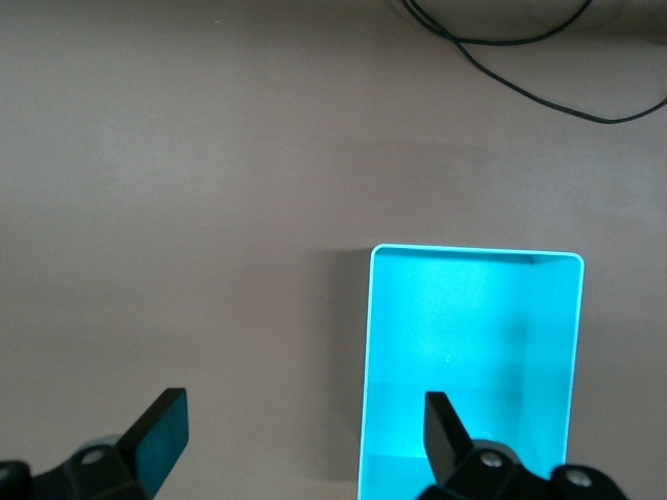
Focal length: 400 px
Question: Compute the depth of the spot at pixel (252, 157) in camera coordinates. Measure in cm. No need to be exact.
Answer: 52 cm

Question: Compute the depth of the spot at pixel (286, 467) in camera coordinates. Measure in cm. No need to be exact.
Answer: 56 cm

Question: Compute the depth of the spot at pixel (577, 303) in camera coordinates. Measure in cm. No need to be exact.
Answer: 45 cm

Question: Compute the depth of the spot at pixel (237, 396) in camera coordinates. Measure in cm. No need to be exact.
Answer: 55 cm

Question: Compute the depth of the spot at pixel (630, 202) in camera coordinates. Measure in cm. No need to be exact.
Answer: 52 cm

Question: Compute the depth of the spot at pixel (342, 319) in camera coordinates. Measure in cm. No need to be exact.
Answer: 54 cm

